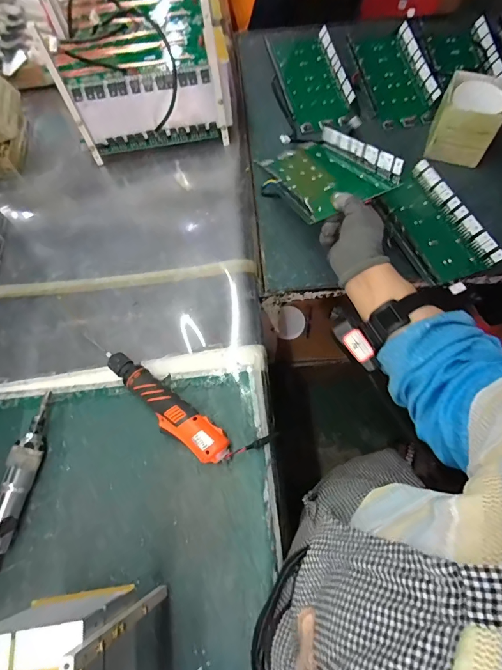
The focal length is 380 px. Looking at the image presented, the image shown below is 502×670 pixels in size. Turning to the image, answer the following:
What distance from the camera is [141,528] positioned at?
52.1 centimetres

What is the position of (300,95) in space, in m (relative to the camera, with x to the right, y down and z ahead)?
(0.112, -0.539, 0.847)

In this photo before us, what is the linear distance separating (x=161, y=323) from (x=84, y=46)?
1.767ft

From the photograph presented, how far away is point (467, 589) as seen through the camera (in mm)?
181

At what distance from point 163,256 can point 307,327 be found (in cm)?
51.4

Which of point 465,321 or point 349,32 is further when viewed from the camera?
point 349,32

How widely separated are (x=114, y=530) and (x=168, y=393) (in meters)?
0.198

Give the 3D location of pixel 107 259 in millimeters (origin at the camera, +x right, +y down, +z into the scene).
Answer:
(-266, -140, 697)

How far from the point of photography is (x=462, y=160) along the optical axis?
0.748m

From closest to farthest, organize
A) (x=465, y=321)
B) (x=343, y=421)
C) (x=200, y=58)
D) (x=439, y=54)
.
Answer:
1. (x=465, y=321)
2. (x=200, y=58)
3. (x=439, y=54)
4. (x=343, y=421)

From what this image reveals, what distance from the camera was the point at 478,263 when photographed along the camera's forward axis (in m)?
0.661

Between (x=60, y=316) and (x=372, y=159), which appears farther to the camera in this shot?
(x=60, y=316)

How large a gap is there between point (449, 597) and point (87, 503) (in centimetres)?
48.5

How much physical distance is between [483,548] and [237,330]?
0.469 m

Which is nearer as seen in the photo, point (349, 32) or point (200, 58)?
point (200, 58)

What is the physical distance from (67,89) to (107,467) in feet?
2.103

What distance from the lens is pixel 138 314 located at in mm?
651

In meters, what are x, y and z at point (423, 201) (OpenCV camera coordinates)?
(0.331, -0.255, 0.720)

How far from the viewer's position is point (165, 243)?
69.4cm

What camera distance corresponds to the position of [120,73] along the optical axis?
65.0 centimetres

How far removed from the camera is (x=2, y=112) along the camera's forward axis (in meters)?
0.751

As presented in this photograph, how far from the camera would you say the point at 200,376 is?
596mm

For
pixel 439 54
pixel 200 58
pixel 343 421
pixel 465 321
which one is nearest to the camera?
pixel 465 321
